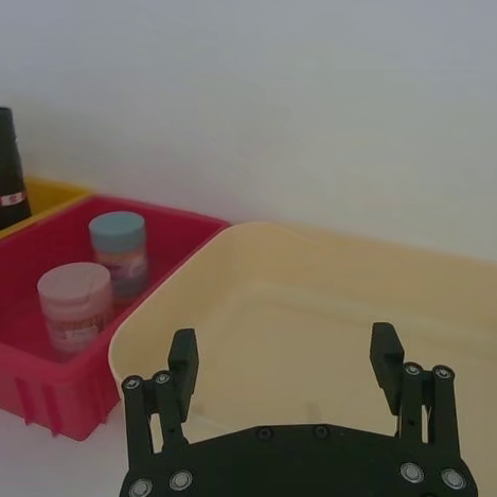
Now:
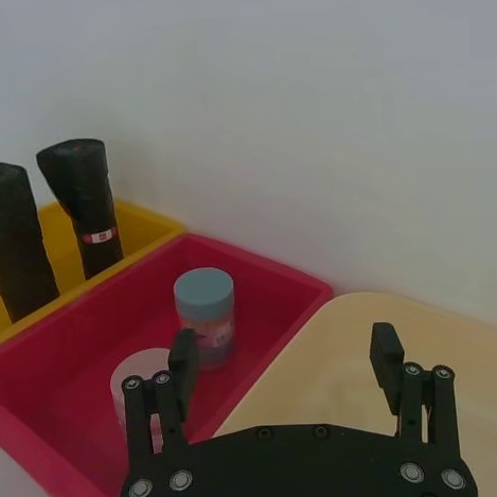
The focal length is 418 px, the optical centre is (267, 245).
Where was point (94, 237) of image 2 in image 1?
[4, 200]
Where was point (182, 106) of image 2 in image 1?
[87, 76]
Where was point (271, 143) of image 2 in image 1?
[169, 103]
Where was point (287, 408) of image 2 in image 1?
[199, 316]
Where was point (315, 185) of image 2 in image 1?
[209, 136]
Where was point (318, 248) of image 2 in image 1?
[216, 193]
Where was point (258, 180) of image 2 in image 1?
[160, 138]
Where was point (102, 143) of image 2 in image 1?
[9, 110]
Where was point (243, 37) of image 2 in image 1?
[139, 11]
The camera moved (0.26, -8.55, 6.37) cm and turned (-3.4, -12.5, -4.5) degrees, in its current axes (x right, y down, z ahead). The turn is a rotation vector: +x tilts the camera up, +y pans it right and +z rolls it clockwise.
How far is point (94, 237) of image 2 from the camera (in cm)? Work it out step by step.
In image 1: (4, 200)
Lens distortion: small
With the camera's turn undone = (4, 200) rotated by (3.4, 12.5, 4.5) degrees = (120, 165)
Shift in y = 165 − 237 = -72 px
Pixels from centre = 165 − 245 = -80 px
Depth = (focal length × move down − pixels from centre × move ahead) ÷ shift = (418 × (-8.55) − (-80) × 6.37) ÷ (-72) = (-3573.9 − (-509.6)) ÷ (-72) = -3064.3 ÷ (-72) = 42.6 cm
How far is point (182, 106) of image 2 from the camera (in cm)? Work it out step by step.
In image 1: (87, 76)
Lens distortion: small
With the camera's turn undone = (87, 76) rotated by (3.4, 12.5, 4.5) degrees = (198, 48)
Shift in y = 48 − 106 = -58 px
Pixels from centre = 48 − 245 = -197 px
Depth = (focal length × move down − pixels from centre × move ahead) ÷ shift = (418 × (-8.55) − (-197) × 6.37) ÷ (-58) = (-3573.9 − (-1254.89)) ÷ (-58) = -2319.01 ÷ (-58) = 40.0 cm
